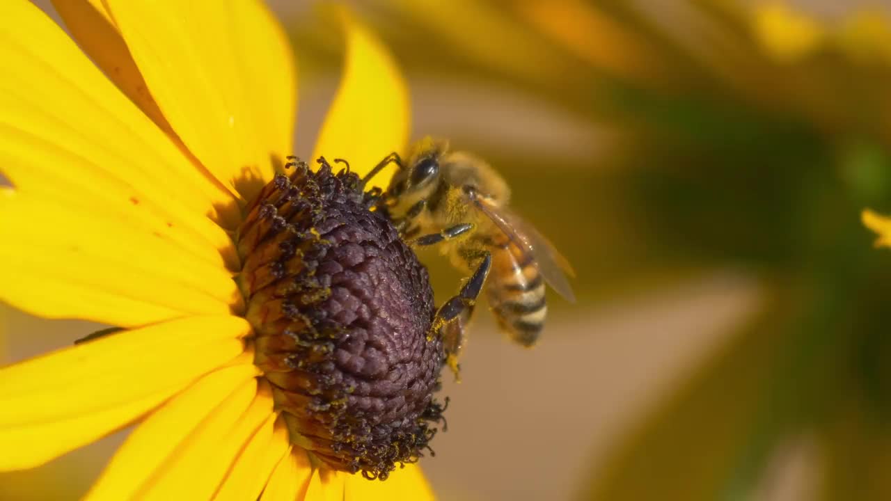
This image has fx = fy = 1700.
The longest side of the honey bee is approximately 1.3 cm.
The segment joining the flower center disc seen at x=341, y=322 and the honey bee seen at x=474, y=241 has a length of 1.6 cm.
Measured from the camera, the honey bee is 9.8 cm away.
The flower center disc lies at roughly 8.5 cm from the camera.
Along its longest axis, the flower center disc measures 1.6 cm.
